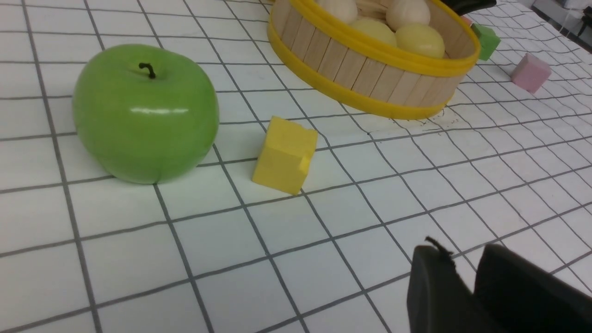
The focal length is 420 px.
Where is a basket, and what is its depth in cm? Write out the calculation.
Location: (395, 83)
Edge pixels: (280, 59), (477, 59)
Span in pixels = 477 − 280 = 197 px
Actual span ≈ 18.9 cm
Distance = focal length × actual span ÷ span in pixels = 420 × 18.9 ÷ 197 = 40.3 cm
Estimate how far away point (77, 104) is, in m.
0.217
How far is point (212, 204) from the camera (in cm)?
25.8
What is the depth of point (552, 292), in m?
0.092
